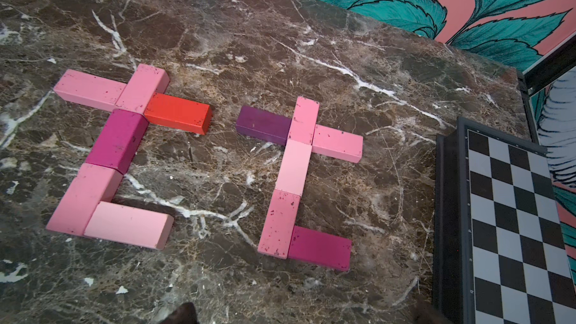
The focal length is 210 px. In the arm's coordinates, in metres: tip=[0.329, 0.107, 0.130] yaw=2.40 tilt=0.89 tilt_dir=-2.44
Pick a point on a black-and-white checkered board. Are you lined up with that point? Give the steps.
Black-and-white checkered board: pixel (526, 316)
Spot straight below the gripper: (285, 301)
Error right in the image ≈ 0.222 m
Error up in the image ≈ -0.010 m
Image right, in the arm's axes = (cos(yaw), sin(yaw)) = (cos(2.40), sin(2.40)) = (-0.737, 0.675)
Image up, in the arm's axes = (-sin(yaw), cos(yaw)) = (-0.675, -0.737)
Move = error right × image right + error up × image up = 0.222 × (-0.737, 0.675) + (-0.010) × (-0.675, -0.737) = (-0.157, 0.157) m
Target = tip + move = (0.329, 0.107) + (-0.157, 0.157) = (0.172, 0.264) m
Distance to move = √((-0.157)² + 0.157²) = 0.222 m
Lined up (within 0.02 m)? 0.222 ≥ 0.02, so no
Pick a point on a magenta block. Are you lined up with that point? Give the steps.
Magenta block: pixel (113, 150)
Spot straight below the gripper: (285, 301)
Error right in the image ≈ -0.173 m
Error up in the image ≈ 0.122 m
Image right, in the arm's axes = (cos(yaw), sin(yaw)) = (cos(2.40), sin(2.40)) = (-0.737, 0.675)
Image up, in the arm's axes = (-sin(yaw), cos(yaw)) = (-0.675, -0.737)
Move = error right × image right + error up × image up = -0.173 × (-0.737, 0.675) + 0.122 × (-0.675, -0.737) = (0.045, -0.207) m
Target = tip + move = (0.329, 0.107) + (0.045, -0.207) = (0.374, -0.100) m
Distance to move = √(0.045² + (-0.207)²) = 0.212 m
Lined up (within 0.02 m)? 0.212 ≥ 0.02, so no
